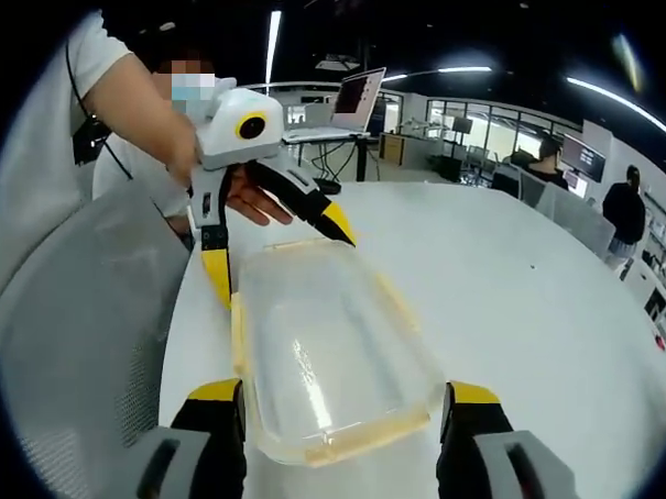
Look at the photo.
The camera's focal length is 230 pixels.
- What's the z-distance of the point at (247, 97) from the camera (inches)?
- Looks like 6.0in.
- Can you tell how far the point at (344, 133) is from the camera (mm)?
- Somewhere near 662mm.
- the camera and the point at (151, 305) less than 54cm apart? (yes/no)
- yes
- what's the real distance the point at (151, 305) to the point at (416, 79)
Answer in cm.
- Roughly 736.9cm in a straight line.
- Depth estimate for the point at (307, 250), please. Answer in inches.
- 8.3in, roughly.
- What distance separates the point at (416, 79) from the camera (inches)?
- Close to 196.6in.
